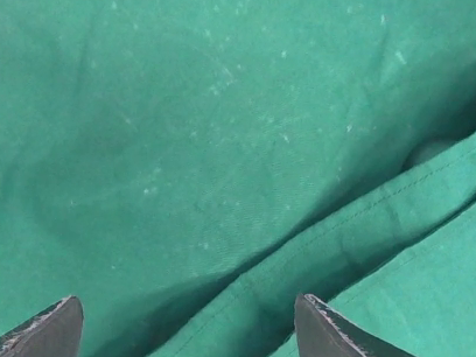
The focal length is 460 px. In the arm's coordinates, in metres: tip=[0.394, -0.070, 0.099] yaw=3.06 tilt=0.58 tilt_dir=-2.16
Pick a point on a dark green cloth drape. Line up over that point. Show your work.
Dark green cloth drape: pixel (172, 134)
Spot straight below the gripper: (143, 223)
Error right in the image ≈ 0.015 m
Error up in the image ≈ 0.042 m
Image right, in the arm's axes = (cos(yaw), sin(yaw)) = (cos(3.06), sin(3.06)) = (-0.997, 0.082)
Image up, in the arm's axes = (-sin(yaw), cos(yaw)) = (-0.082, -0.997)
Move = error right × image right + error up × image up = 0.015 × (-0.997, 0.082) + 0.042 × (-0.082, -0.997) = (-0.018, -0.041) m
Target = tip + move = (0.394, -0.070) + (-0.018, -0.041) = (0.376, -0.111) m
Length of the move = √((-0.018)² + (-0.041)²) = 0.045 m
Lined up before the move (within 0.02 m)? 0.045 ≥ 0.02, so no
